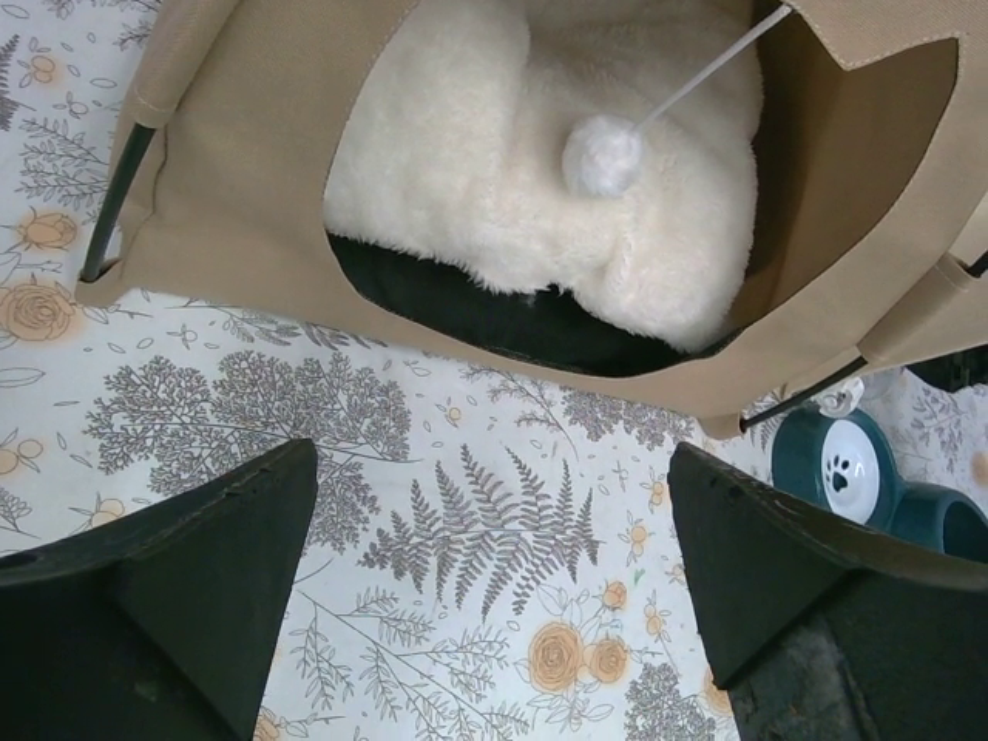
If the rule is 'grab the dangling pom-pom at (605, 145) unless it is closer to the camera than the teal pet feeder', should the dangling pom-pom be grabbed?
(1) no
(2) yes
1
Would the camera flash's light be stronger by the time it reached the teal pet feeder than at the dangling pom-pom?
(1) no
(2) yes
1
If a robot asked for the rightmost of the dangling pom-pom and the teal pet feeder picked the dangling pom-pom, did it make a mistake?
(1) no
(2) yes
2
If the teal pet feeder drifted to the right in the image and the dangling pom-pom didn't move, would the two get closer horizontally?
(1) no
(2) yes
1
